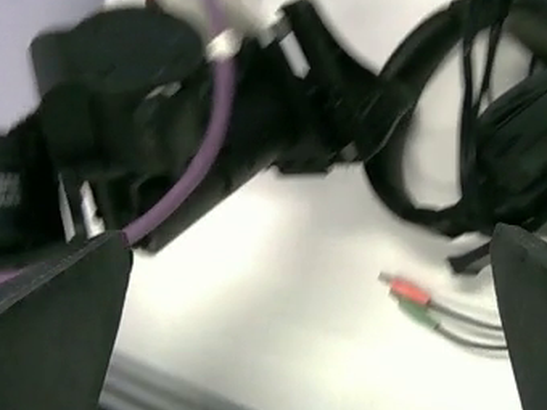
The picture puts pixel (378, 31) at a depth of 47cm.
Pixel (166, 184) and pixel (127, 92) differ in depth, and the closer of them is pixel (127, 92).
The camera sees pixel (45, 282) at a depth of 11cm.
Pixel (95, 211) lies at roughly 29cm from the camera.
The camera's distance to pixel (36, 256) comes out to 27cm.
